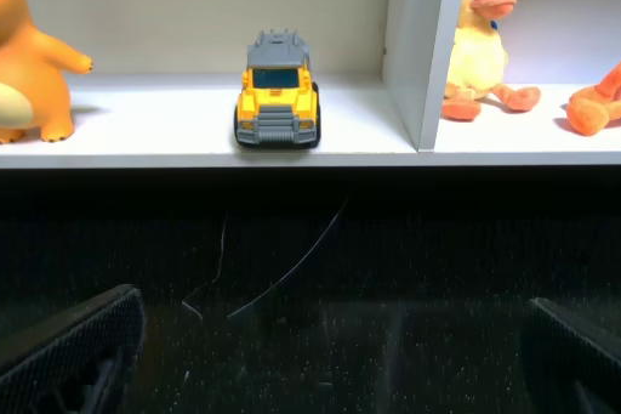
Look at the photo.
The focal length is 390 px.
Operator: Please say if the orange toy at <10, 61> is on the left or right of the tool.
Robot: That's left.
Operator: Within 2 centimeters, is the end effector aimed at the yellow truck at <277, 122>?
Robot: no
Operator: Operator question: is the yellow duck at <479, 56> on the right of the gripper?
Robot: yes
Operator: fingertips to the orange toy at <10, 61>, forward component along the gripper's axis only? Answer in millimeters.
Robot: Approx. 200 millimeters.
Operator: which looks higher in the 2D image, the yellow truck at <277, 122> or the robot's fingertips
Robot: The yellow truck at <277, 122> is higher in the 2D image.
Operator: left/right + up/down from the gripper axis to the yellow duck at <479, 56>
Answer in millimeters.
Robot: The gripper should go 127 millimeters right and 31 millimeters up.
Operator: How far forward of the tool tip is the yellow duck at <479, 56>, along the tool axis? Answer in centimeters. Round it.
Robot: Close to 29 centimeters.
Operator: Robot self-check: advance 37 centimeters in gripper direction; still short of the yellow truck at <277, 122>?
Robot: no
